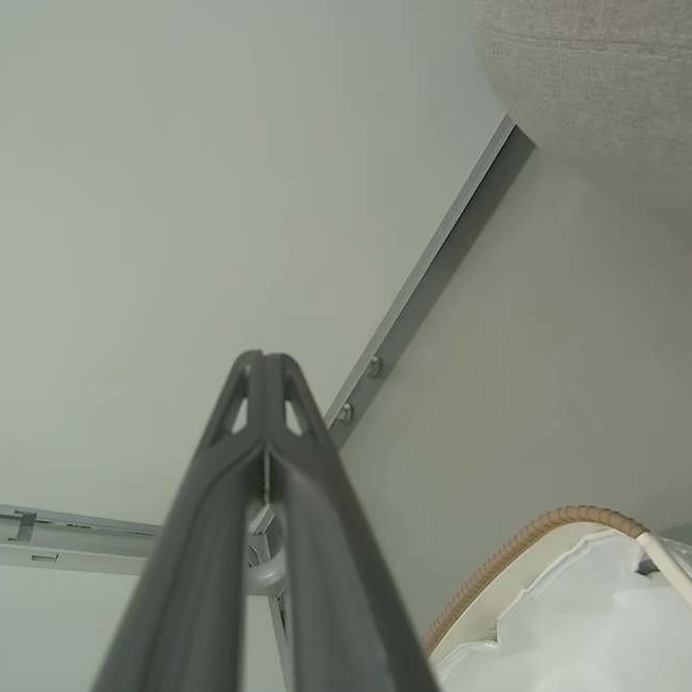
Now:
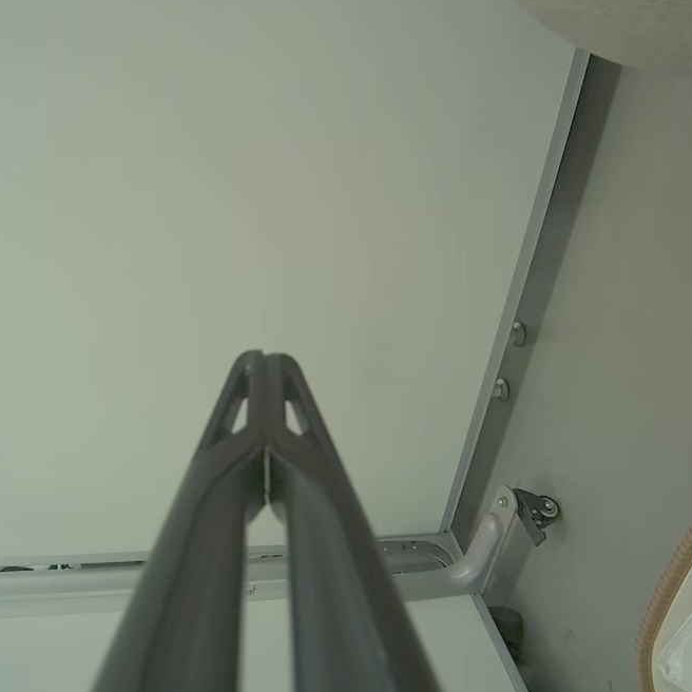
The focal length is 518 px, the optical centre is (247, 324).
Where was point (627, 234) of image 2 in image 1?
[489, 304]
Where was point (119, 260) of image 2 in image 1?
[9, 177]
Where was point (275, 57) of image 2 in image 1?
[237, 28]
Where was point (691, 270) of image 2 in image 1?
[531, 349]
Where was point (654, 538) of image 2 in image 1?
[439, 572]
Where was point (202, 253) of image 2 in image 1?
[103, 200]
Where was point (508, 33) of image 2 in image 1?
[449, 92]
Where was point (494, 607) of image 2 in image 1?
[286, 610]
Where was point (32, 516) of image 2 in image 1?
out of view
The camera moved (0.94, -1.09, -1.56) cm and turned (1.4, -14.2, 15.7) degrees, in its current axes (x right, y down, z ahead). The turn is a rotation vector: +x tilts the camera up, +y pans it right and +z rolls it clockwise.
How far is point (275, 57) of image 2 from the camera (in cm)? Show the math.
Same point in image 1: (237, 28)
Lens distortion: small
With the camera's turn undone = (237, 28) rotated by (-1.4, 14.2, -15.7) degrees = (286, 39)
Disparity in y = 39 - 57 = -18 px
Pixels from centre = 39 - 324 = -285 px
Depth = (focal length · move down - pixels from centre · move ahead) / disparity = (518 · (-1.09) - (-285) · (-1.56)) / (-18) = (-564.62 - 444.6) / (-18) = -1009.22 / (-18) = 56.1 cm
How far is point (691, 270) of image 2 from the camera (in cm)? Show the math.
Same point in image 1: (531, 349)
Lens distortion: too large to triangulate
Estimated depth ≈ 51.3 cm
